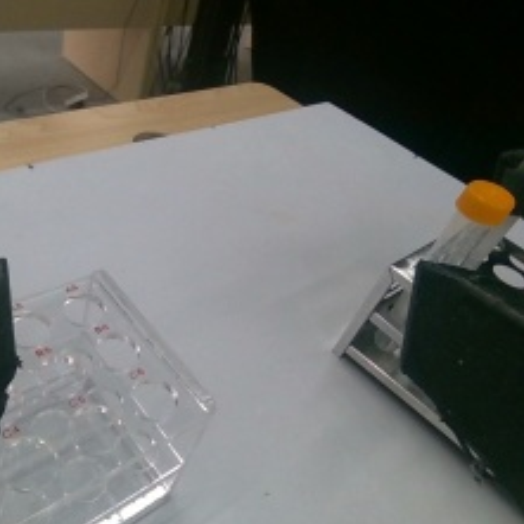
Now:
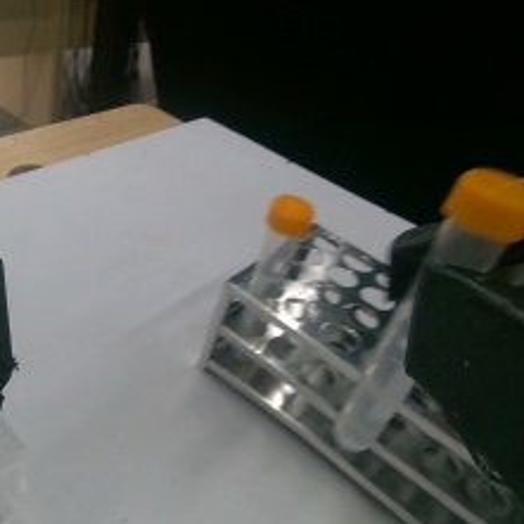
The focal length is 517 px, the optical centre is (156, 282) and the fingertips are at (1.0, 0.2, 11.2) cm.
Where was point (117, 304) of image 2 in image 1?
[249, 279]
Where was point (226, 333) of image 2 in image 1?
[378, 319]
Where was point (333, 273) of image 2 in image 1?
[500, 271]
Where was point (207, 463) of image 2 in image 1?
[348, 450]
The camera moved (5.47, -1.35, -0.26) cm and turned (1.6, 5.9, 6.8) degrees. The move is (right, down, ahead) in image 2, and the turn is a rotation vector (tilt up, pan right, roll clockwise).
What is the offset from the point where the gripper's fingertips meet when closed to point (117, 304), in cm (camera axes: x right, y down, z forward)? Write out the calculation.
Match in image 1: (249, 279)
Lens distortion: small
Without the rotation = (249, 279) rotated by (-1.6, -5.9, -6.8) degrees = (195, 286)
Disparity in x = 195 - 117 = 78 px
Pixels from centre = 195 - 156 = 39 px
Depth = (focal length * move right - pixels from centre * move ahead) / disparity = (517 * 5.47 - 39 * (-0.26)) / 78 = (2827.99 - (-10.14)) / 78 = 2838.13 / 78 = 36.4 cm
Right of the camera = (x - centre x) * depth / focal length = (117 - 156) * 36.4 / 517 = -2.7 cm
Down from the camera = (y - centre y) * depth / focal length = (304 - 282) * 36.4 / 517 = 1.5 cm
From the fingertips = (right, down, depth) - fingertips = (-2.7, 1.5, 36.4) - (1.0, 0.2, 11.2) = (-3.7, 1.3, 25.2) cm
Would the fingertips close on that exact spot? no
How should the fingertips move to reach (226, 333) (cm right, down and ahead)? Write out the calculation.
Match in image 1: (378, 319)
Lens distortion: small
Without the rotation = (378, 319) rotated by (-1.6, -5.9, -6.8) degrees = (321, 309)
Disparity in x = 321 - 226 = 95 px
Pixels from centre = 321 - 156 = 165 px
Depth = (focal length * move right - pixels from centre * move ahead) / disparity = (517 * 5.47 - 165 * (-0.26)) / 95 = (2827.99 - (-42.9)) / 95 = 2870.89 / 95 = 30.2 cm
Right of the camera = (x - centre x) * depth / focal length = (226 - 156) * 30.2 / 517 = 4.1 cm
Down from the camera = (y - centre y) * depth / focal length = (333 - 282) * 30.2 / 517 = 3.0 cm
From the fingertips = (right, down, depth) - fingertips = (4.1, 3.0, 30.2) - (1.0, 0.2, 11.2) = (3.1, 2.8, 19.0) cm
Would the fingertips close on that exact spot? no
